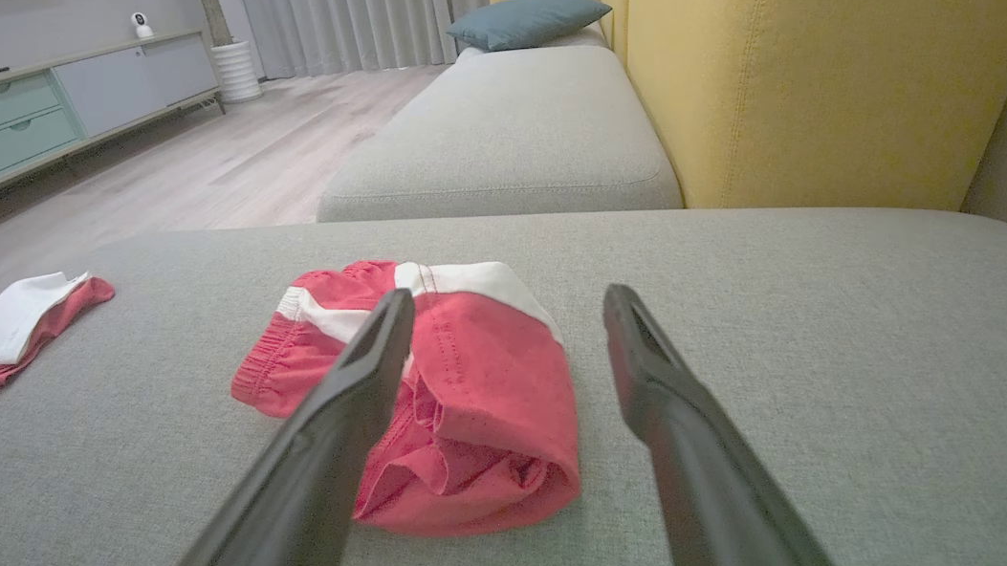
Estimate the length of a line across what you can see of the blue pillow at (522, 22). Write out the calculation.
Real size ~ 52.3 cm
Edges: (460, 40), (598, 1)
Size in the image = sqrt((598 - 460)**2 + (40 - 1)**2) = 143 px
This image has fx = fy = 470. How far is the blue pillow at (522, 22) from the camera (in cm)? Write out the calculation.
Depth = focal length * real size / size in the image = 470 * 52.3 / 143 = 171.9 cm
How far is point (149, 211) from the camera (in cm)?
167.6
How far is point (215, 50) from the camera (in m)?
2.99
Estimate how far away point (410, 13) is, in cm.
355.3
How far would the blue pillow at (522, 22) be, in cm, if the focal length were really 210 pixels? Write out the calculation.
Depth = focal length * real size / size in the image = 210 * 52.3 / 143 = 76.8 cm
